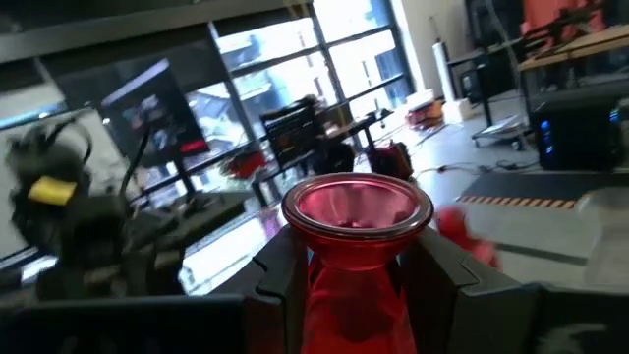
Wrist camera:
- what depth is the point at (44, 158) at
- 0.33 metres
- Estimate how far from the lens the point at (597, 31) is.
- 2.71 metres
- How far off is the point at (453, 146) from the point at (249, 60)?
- 2.65 metres
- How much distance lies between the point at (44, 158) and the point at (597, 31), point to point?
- 3.76 metres
